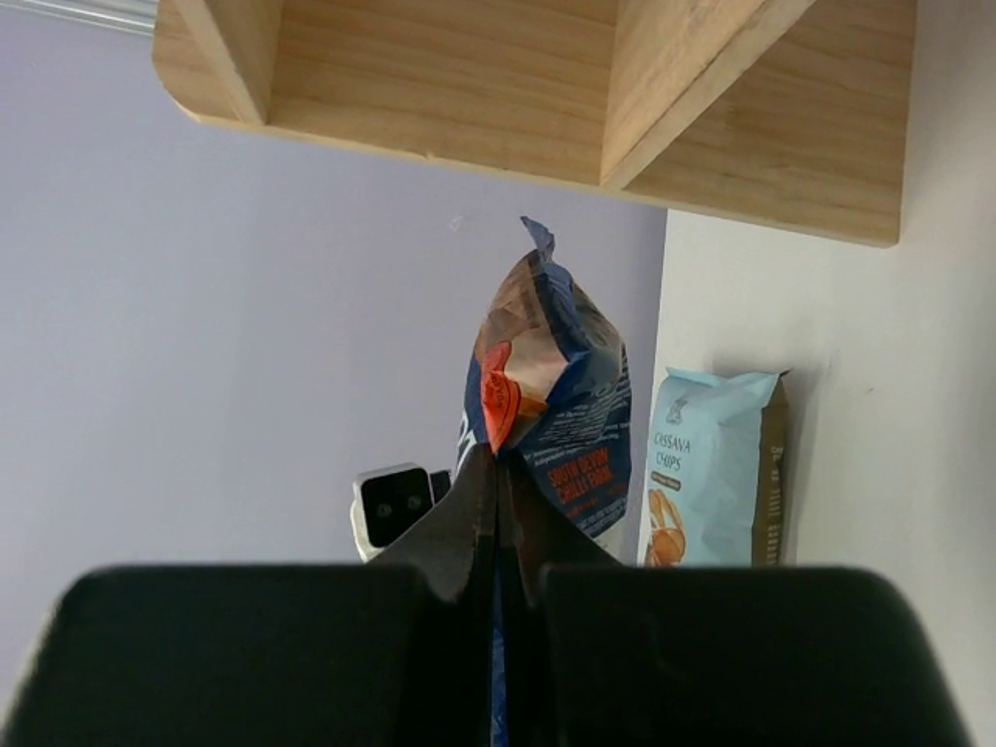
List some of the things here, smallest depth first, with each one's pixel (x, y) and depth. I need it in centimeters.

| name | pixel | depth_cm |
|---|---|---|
| wooden shelf | [786, 114] | 39.9 |
| light blue chip bag | [713, 487] | 48.0 |

